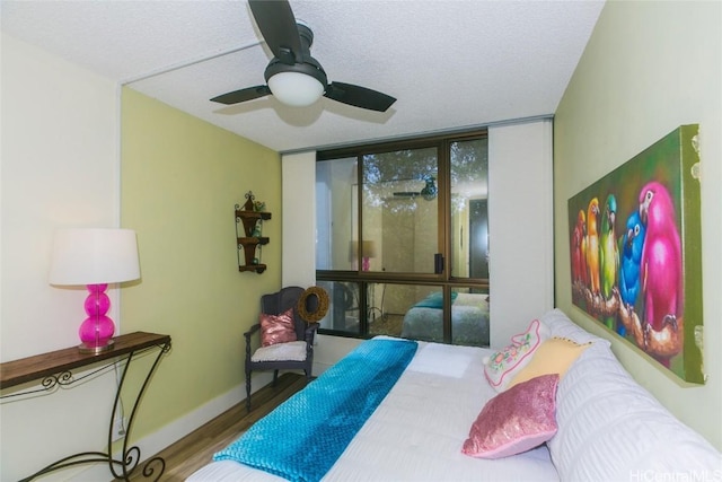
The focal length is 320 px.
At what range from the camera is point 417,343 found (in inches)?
104

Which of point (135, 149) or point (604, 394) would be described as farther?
point (135, 149)

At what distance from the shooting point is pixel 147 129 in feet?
7.73

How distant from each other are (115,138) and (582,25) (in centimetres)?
284

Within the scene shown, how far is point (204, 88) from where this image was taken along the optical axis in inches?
88.1

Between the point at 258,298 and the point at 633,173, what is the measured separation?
320 cm

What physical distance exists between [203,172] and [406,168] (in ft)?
6.35

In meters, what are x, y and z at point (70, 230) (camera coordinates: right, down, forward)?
(-1.58, -0.06, 1.75)

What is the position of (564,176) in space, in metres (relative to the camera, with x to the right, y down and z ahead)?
(1.50, -0.47, 2.37)

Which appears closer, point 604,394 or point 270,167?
point 604,394

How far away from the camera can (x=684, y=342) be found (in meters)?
0.89

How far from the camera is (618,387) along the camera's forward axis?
1101 mm

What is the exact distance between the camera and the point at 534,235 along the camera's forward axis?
2764 mm

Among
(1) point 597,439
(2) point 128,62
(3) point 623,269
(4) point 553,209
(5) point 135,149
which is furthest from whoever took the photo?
(4) point 553,209

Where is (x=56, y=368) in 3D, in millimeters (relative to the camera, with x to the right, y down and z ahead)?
(-1539, 645, 1628)

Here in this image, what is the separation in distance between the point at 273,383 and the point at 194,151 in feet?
7.86

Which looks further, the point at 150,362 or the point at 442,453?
the point at 150,362

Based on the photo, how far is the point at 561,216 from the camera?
98.0 inches

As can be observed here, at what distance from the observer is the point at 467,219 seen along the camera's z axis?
3.10 m

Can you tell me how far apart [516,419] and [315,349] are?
2647 millimetres

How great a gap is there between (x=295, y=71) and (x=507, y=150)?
6.99 ft

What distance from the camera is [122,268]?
1.85 meters

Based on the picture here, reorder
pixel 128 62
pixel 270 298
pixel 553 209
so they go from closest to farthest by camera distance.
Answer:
pixel 128 62 < pixel 553 209 < pixel 270 298
